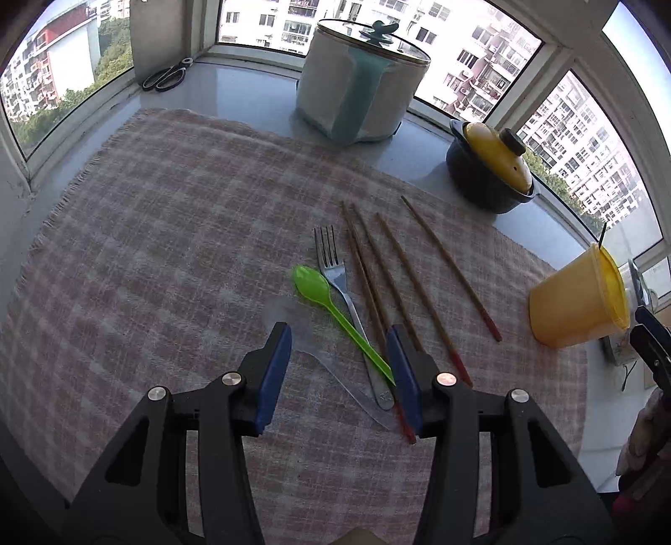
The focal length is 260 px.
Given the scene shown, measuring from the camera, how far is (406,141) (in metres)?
0.388

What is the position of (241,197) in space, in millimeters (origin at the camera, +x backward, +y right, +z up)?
(-251, -100, 70)

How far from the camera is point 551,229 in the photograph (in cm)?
45.0

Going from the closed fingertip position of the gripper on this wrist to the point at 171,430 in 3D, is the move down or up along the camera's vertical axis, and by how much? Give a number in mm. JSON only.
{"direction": "down", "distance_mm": 17}

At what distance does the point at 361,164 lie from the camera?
1.056 ft

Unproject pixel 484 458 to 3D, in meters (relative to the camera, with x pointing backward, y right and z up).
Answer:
(-0.193, 0.165, -0.216)

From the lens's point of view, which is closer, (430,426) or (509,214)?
(430,426)

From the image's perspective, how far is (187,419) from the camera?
6.2cm

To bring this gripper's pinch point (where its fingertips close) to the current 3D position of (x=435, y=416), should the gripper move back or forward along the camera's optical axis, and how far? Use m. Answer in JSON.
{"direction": "back", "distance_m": 0.068}

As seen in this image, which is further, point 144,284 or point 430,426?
point 144,284

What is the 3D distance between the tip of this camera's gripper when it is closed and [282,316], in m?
0.094

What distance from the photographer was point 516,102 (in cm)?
33.3

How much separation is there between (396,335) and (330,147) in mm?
290

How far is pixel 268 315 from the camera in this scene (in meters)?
0.210

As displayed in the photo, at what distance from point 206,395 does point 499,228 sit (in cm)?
44.0

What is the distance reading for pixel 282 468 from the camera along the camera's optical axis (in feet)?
0.513

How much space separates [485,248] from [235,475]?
1.225 ft

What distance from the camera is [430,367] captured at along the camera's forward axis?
0.272ft

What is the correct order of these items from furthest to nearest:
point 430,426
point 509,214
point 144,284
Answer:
point 509,214 → point 144,284 → point 430,426

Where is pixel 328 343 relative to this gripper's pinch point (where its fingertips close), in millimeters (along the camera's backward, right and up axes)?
(-83, -7, -32)

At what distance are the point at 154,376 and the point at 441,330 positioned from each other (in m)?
0.273

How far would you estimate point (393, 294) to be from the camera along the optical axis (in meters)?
0.250

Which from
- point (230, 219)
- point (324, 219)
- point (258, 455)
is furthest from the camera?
point (324, 219)

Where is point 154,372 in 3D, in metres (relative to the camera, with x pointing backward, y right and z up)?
(-0.159, -0.149, -0.088)

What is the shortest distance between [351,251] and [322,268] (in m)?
0.037

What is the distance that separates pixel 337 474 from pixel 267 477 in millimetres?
58

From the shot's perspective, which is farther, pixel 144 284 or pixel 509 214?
pixel 509 214
